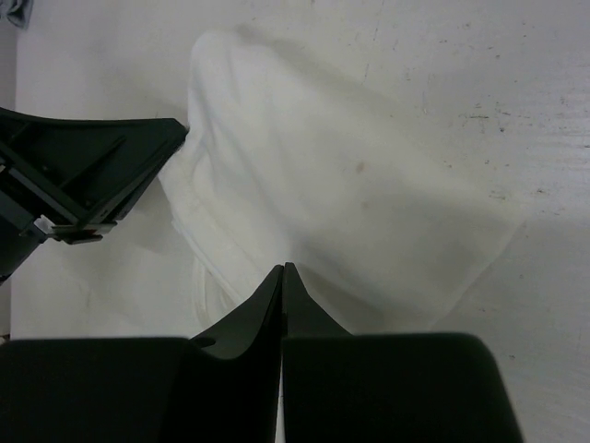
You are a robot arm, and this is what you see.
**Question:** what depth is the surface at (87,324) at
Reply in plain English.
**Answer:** Somewhere near 14.1 in.

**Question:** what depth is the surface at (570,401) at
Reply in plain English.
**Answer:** Roughly 4.5 in.

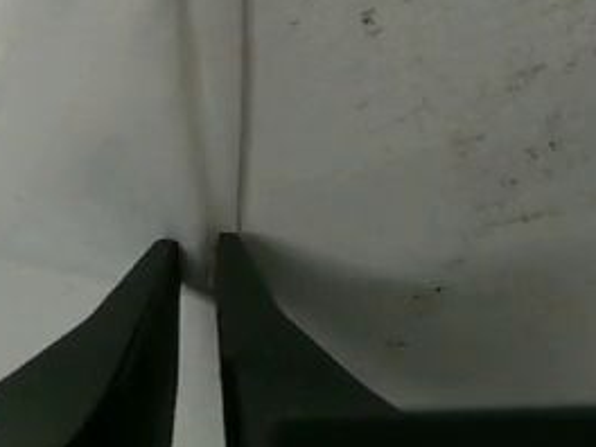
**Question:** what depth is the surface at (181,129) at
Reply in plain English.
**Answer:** Somewhere near 5.9 in.

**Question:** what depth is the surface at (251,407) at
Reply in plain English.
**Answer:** Roughly 3.2 in.

